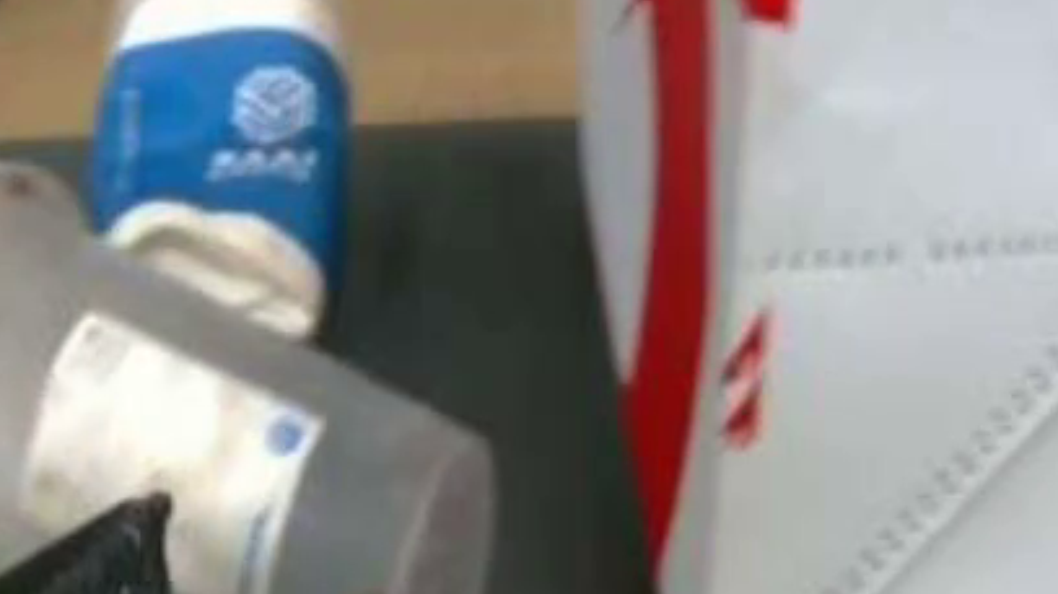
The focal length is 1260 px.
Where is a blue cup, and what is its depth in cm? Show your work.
Position in the image: (224, 128)
Opposite edges: (98, 106), (350, 139)
Apparent size = √((350 − 98)² + (139 − 106)²) = 254 px
Actual size ≈ 9.0 cm
Depth = focal length × actual size / apparent size = 1260 × 9.0 / 254 = 44.6 cm
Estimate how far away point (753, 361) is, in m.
0.24
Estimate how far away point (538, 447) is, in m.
0.39
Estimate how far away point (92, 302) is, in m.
0.29
